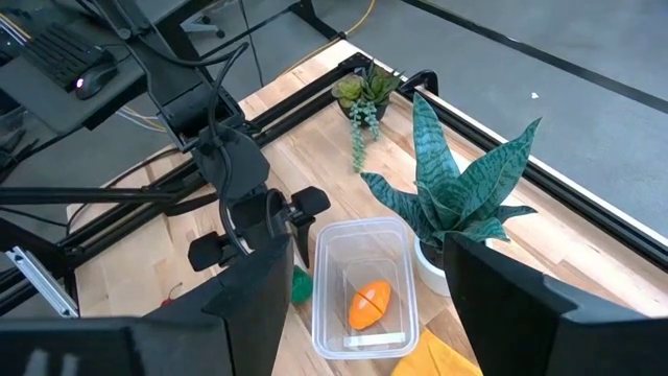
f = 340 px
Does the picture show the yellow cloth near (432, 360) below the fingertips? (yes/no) Yes.
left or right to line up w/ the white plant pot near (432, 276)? Right, no doubt.
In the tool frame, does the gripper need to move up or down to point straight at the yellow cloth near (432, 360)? It's down in the gripper's frame.
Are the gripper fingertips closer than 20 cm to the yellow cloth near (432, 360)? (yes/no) no
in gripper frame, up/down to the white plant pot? That's 19.7 cm down, gripper frame.
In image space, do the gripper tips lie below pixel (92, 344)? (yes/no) No.
